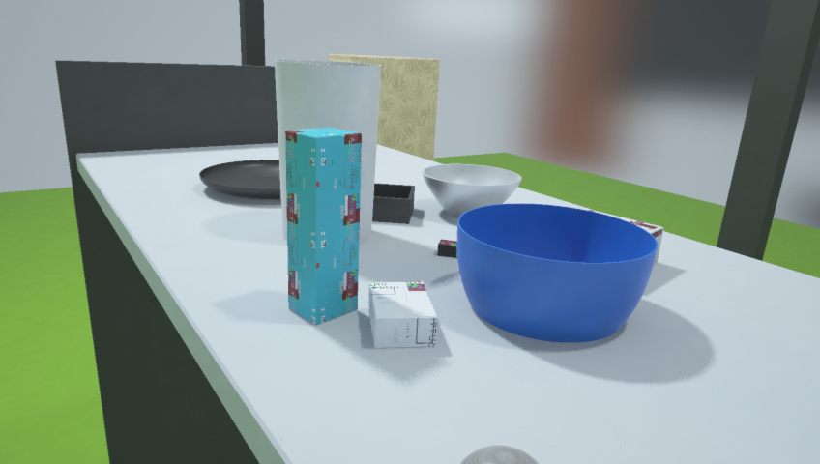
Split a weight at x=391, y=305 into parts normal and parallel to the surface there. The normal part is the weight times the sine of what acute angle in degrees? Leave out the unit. 90
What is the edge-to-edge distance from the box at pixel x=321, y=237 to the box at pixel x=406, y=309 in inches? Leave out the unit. 0.3
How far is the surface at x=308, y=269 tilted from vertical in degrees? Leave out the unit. 0
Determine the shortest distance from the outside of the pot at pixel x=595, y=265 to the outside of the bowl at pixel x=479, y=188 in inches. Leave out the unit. 5.2
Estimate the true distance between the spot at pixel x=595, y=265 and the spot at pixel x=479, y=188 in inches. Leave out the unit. 11.1
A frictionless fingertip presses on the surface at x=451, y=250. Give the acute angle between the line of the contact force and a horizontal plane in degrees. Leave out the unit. 1
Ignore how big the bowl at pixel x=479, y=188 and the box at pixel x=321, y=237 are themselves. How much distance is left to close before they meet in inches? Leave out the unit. 9.3
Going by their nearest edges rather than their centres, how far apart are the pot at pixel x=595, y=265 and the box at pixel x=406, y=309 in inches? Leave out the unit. 1.2
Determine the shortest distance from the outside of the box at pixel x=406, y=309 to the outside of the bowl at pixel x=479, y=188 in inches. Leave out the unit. 9.0
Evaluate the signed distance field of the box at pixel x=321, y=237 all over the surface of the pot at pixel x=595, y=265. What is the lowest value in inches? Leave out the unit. 3.0
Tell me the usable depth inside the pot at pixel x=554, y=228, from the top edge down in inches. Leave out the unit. 2.4
